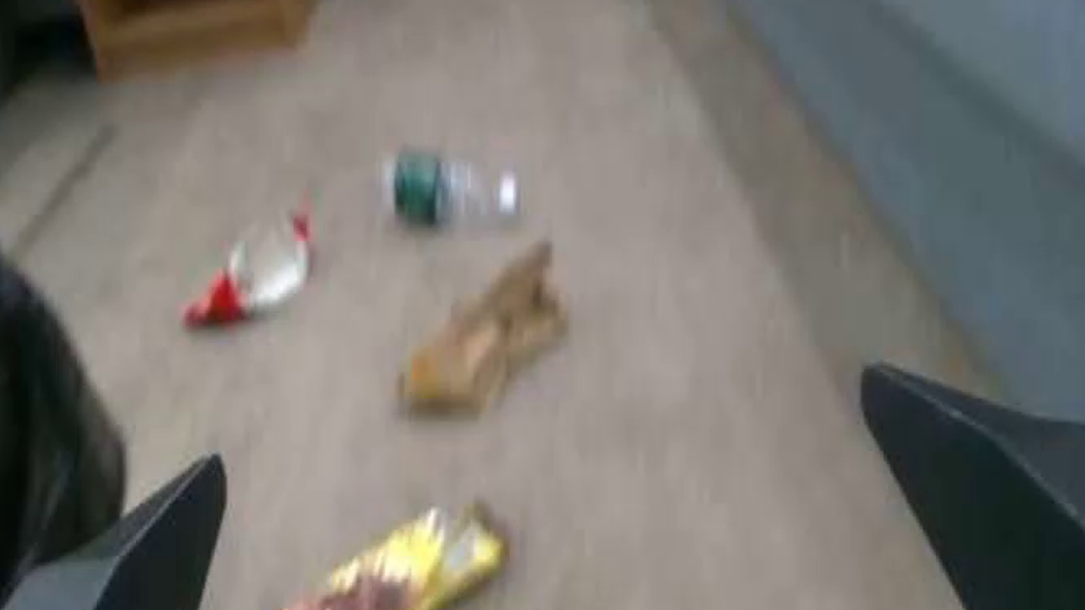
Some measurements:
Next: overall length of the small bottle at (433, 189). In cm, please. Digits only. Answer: 15.3
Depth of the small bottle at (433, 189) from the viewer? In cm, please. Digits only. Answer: 93.7
